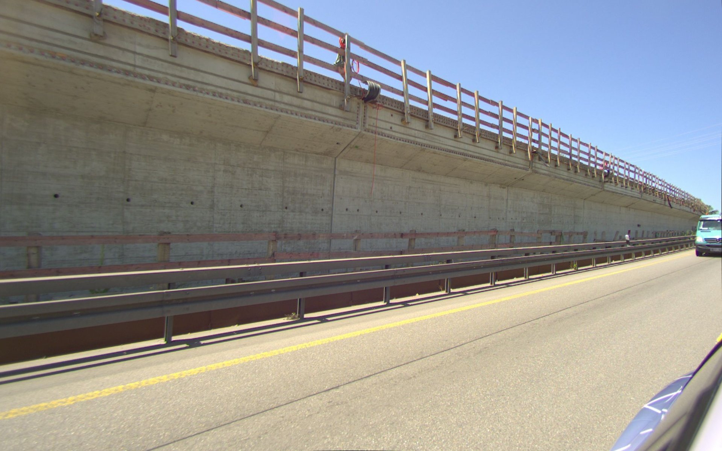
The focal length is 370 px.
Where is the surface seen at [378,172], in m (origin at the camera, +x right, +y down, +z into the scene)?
(0.68, -1.46, 11.73)

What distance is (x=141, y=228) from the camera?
24.8ft

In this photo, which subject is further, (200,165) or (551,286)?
(551,286)

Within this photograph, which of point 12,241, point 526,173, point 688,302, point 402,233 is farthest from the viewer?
point 526,173

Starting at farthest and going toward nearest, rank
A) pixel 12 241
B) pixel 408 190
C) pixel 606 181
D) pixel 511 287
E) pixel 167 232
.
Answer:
1. pixel 606 181
2. pixel 408 190
3. pixel 511 287
4. pixel 167 232
5. pixel 12 241

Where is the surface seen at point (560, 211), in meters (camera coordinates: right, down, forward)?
(11.55, -0.55, 21.06)

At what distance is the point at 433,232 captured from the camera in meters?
11.2

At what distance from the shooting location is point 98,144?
7.06 metres

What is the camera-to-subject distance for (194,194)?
8.22 metres

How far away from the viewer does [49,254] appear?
6.63 metres

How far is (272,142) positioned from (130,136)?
303 cm

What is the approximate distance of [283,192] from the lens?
379 inches

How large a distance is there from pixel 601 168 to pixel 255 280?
22.7 meters

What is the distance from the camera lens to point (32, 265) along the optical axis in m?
5.42

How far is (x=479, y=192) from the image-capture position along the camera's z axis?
1559cm

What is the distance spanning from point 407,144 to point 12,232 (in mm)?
9180

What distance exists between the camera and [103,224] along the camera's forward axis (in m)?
7.16

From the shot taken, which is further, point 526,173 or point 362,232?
point 526,173

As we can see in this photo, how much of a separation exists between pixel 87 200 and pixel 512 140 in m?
14.4

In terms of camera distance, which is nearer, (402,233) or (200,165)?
(200,165)

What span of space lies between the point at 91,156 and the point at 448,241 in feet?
36.9

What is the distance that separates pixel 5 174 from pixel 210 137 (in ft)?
11.6

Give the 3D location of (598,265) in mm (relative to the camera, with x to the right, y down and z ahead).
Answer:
(9654, 1706, 14901)
